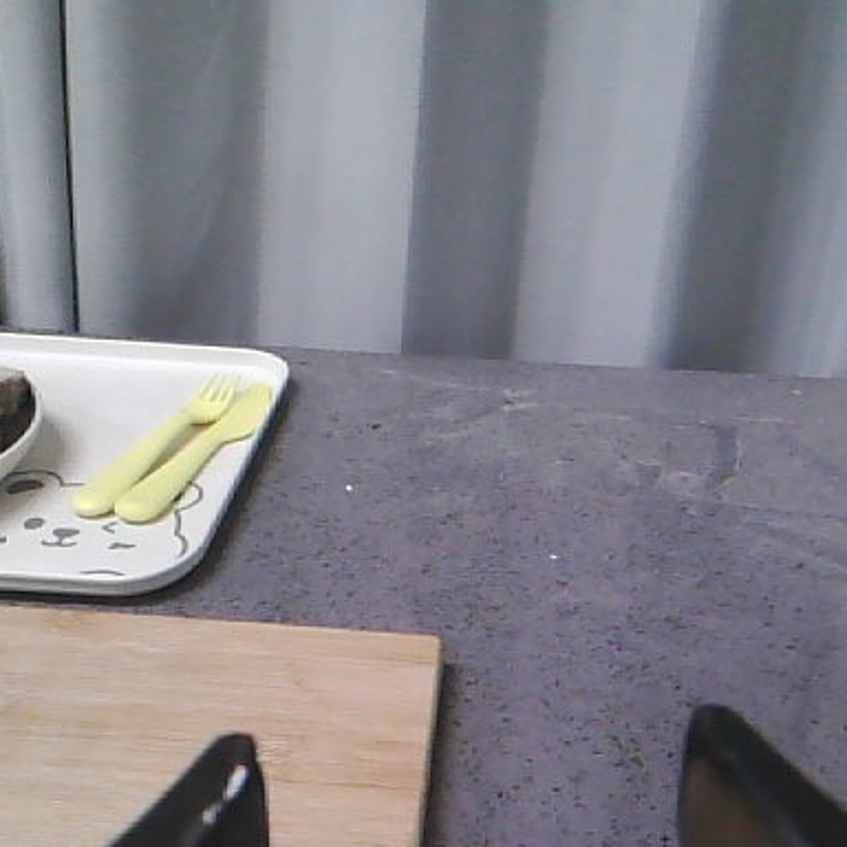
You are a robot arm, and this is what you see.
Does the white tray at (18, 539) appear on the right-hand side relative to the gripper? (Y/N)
N

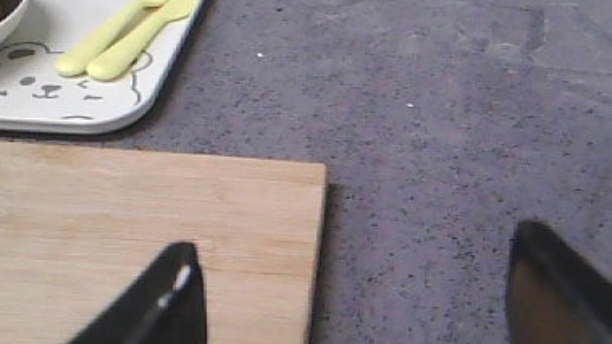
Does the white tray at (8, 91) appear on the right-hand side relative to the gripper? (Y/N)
N

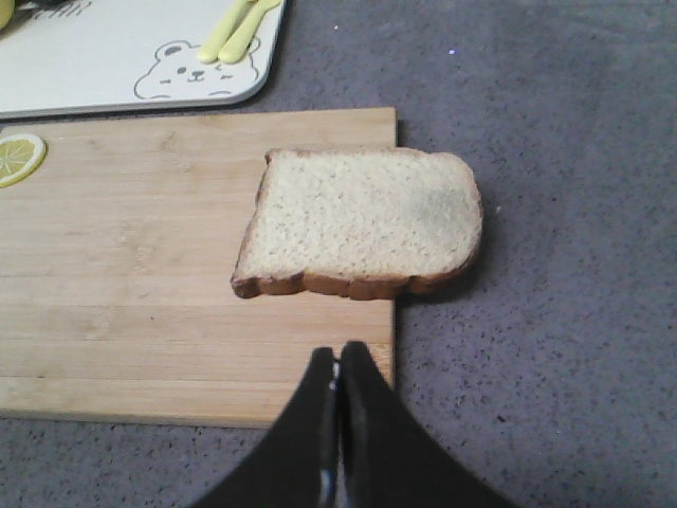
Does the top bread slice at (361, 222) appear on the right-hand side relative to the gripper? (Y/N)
Y

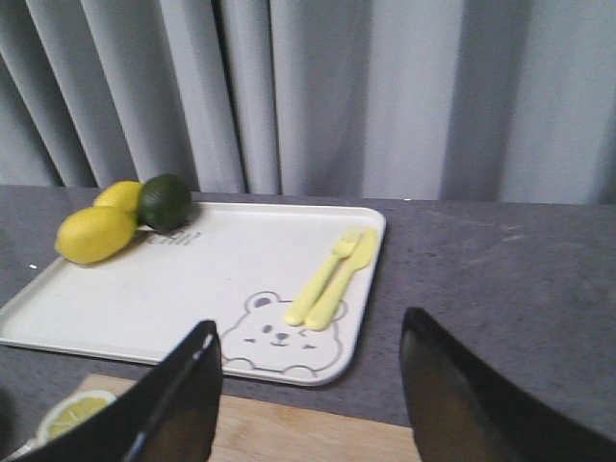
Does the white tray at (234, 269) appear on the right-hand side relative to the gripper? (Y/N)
N

